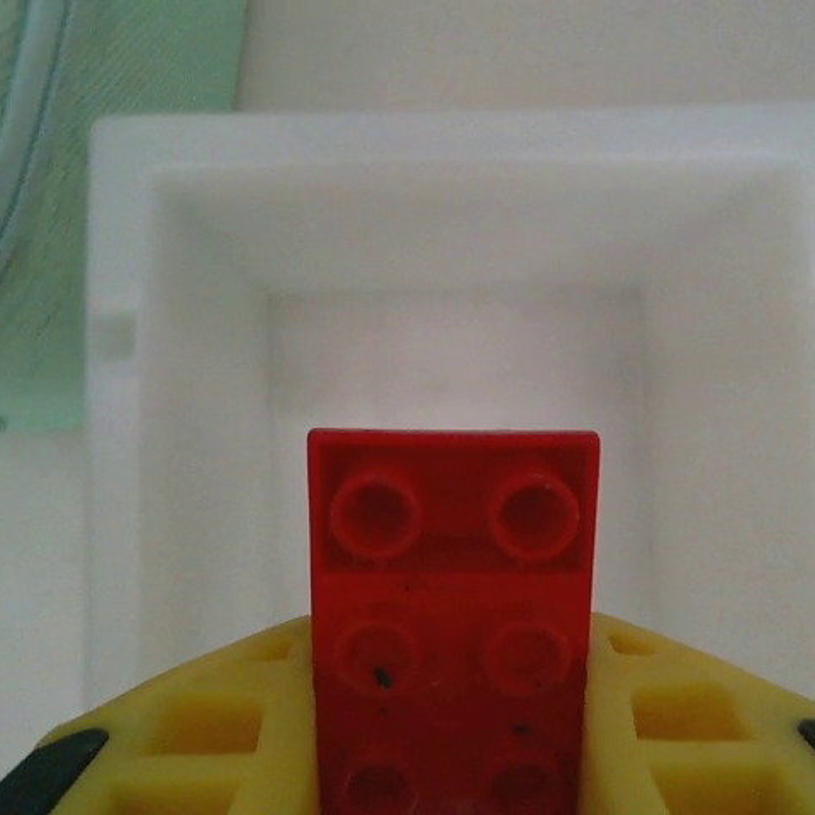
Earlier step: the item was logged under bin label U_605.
1. Teleop check: in the wrist view, should I jog up or down to line up with the red brick located at (454, 578), and how far? Tell me briefly.
I'd say 2.6 cm up.
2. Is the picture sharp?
No, it looks somewhat soft and grainy, especially in the background.
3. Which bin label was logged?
U_605
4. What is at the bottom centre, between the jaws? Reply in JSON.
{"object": "red toy brick"}
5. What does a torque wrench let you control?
How tightly a bolt is turned
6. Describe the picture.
A yellow gripper holds a red toy brick over an empty white box, with something green at the upper left.
